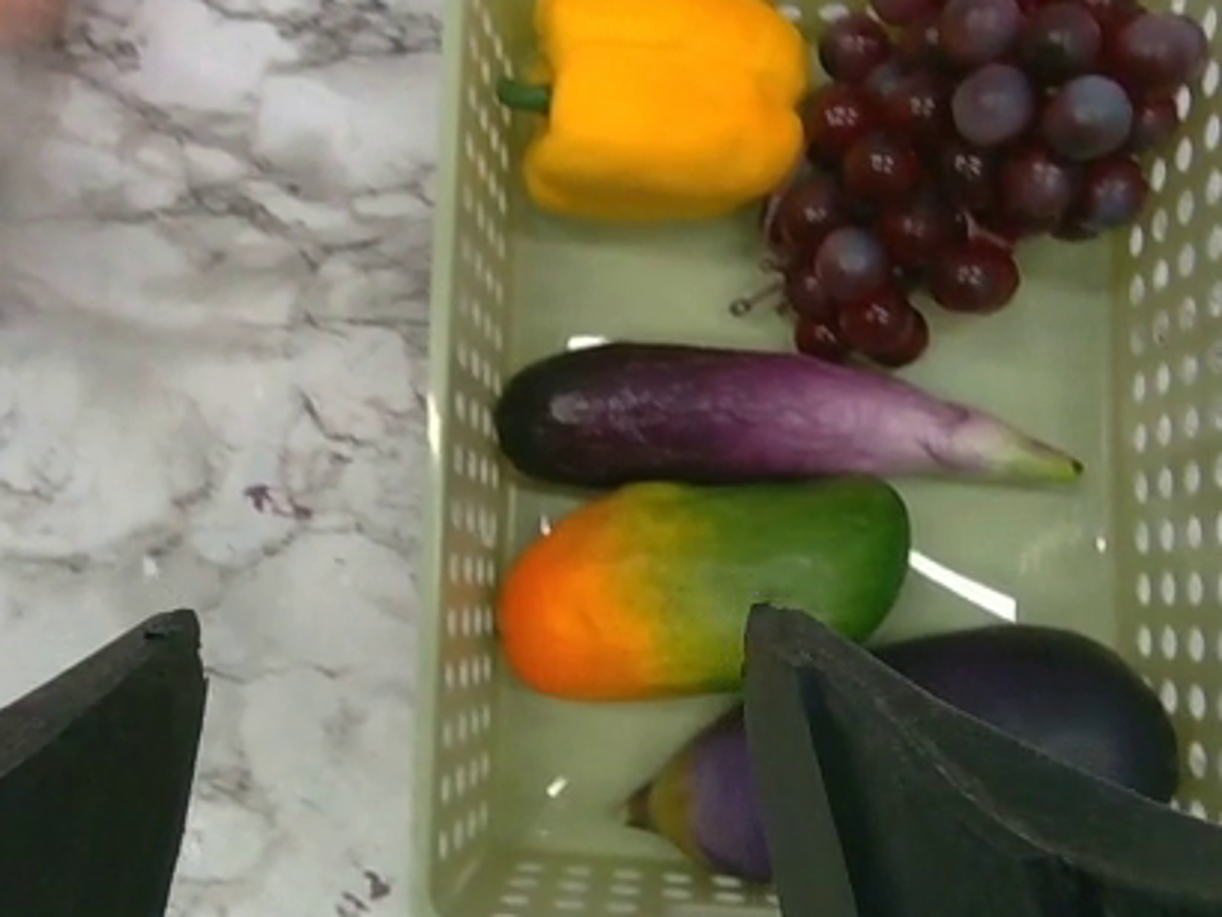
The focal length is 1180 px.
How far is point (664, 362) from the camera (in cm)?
34.7
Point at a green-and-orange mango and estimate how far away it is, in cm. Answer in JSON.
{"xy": [622, 610], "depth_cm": 32.5}
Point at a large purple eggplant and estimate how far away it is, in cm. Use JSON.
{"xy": [605, 416], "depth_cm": 34.5}
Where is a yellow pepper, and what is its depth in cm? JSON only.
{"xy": [676, 82], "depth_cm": 32.7}
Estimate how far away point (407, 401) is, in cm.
39.9
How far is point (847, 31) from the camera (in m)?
0.352
